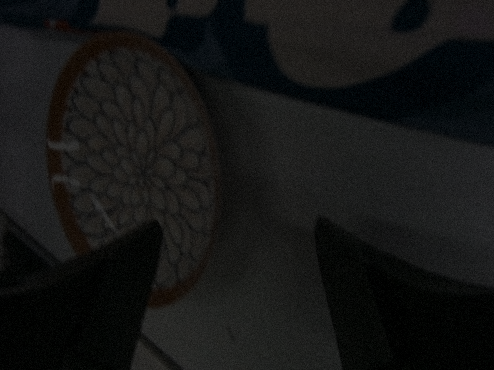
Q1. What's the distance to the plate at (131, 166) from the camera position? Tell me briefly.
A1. The plate at (131, 166) is at a depth of 26.2 centimeters.

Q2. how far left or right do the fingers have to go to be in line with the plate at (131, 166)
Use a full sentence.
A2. The sideways correction needed to align the end effector with the plate at (131, 166) is 9.5 centimeters left.

